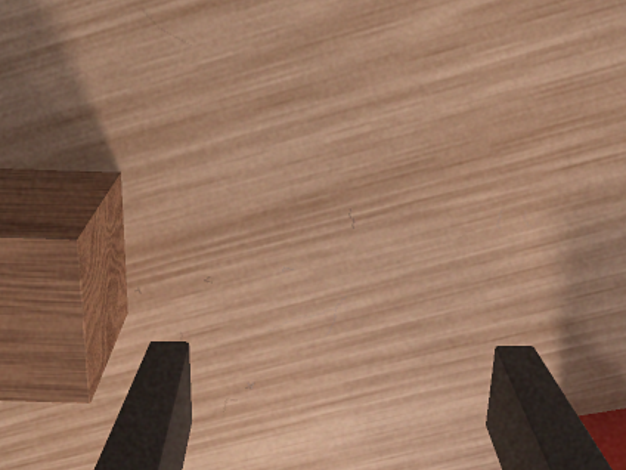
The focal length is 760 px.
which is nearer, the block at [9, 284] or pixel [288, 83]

block at [9, 284]

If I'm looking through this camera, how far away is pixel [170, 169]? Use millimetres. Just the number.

227

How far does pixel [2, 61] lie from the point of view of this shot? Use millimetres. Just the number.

213

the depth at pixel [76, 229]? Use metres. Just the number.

0.188

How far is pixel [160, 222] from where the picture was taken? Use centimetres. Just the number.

23.4

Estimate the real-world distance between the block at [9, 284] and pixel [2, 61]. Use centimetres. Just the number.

6.8

